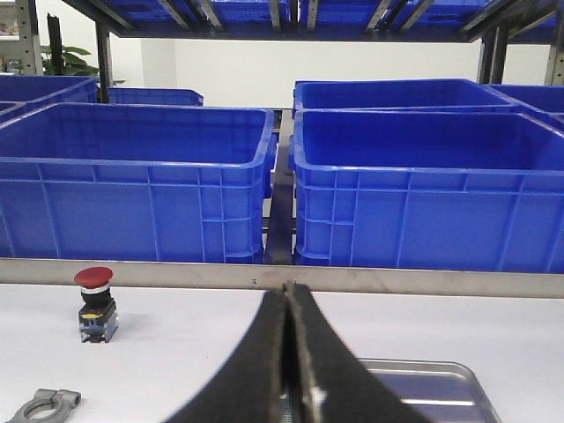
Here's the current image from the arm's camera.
Pixel <331, 102> vs pixel <495, 383>: is the first one nearer the camera? Answer yes or no.
=> no
Is the tray at <441, 371> more distant from the camera than 200 millimeters? Answer yes or no.
=> yes
Estimate the camera's range to pixel <514, 122>. Give it in millimetres. Roughly is fine. Tell me briefly.
=> In camera coordinates, pixel <514, 122> has a depth of 768 millimeters.
What's the depth to pixel <164, 113>? Give it in millimetres. Roughly is fine. Tell me briefly.
=> The depth at pixel <164, 113> is 823 millimeters.
From the viewpoint of this shot, is pixel <545, 197> under 840 millimeters away? Answer yes or no.
=> yes
What's the length of the vector from the tray at <441, 371> to pixel <164, 113>? Give it in millimetres. Roughly is fine. Use a full sentence.
=> The estimated distance from pixel <164, 113> to the tray at <441, 371> is 639 millimeters.
how far apart pixel <495, 383> and pixel <545, 197>
Give it in millimetres. Roughly is fine. Use a full sentence.
=> The segment joining pixel <495, 383> and pixel <545, 197> has a length of 241 millimeters.
If you stretched a string from pixel <514, 122> straight to pixel <253, 199>, how long would it be? Give it in millimetres. Roughly is fine. Use a full sentence.
=> The actual distance between pixel <514, 122> and pixel <253, 199> is close to 507 millimeters.
